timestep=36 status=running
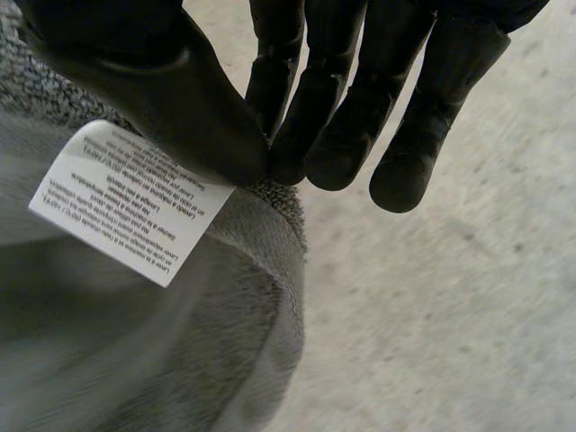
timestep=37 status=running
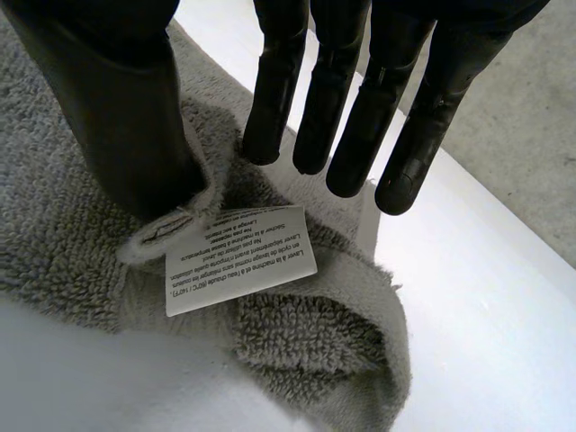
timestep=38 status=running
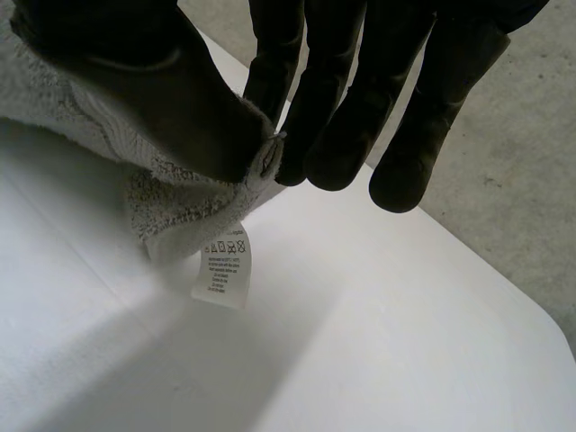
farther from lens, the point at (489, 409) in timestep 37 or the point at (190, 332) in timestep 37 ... the point at (489, 409) in timestep 37
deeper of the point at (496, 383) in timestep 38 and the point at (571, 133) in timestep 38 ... the point at (571, 133) in timestep 38
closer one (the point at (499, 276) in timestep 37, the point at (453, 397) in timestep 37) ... the point at (453, 397) in timestep 37
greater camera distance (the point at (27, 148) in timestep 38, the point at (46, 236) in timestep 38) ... the point at (27, 148) in timestep 38
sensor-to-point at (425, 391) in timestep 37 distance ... 7.1 inches
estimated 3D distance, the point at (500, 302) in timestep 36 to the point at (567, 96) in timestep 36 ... 12.2 inches
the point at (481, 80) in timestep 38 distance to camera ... 21.5 inches
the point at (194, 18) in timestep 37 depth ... 13.8 inches
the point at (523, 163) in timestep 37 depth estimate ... 21.5 inches
